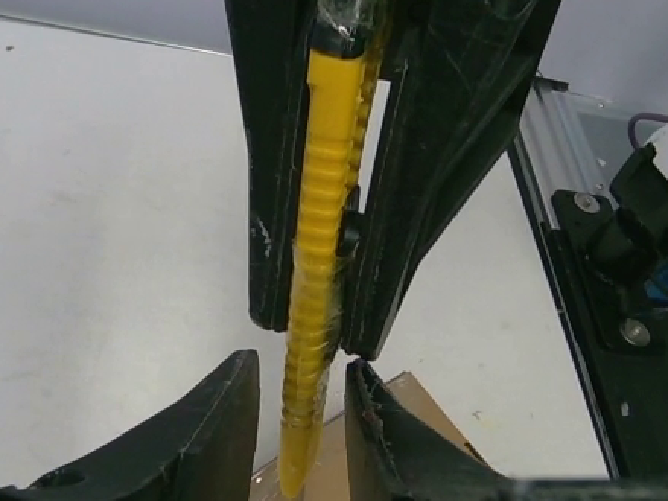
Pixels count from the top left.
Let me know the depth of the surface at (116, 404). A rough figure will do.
41cm
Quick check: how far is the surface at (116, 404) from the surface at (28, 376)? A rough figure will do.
6cm
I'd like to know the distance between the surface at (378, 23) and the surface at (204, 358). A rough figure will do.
37cm
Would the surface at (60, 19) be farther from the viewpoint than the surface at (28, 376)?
yes
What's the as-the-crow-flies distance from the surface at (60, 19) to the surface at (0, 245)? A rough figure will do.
35cm
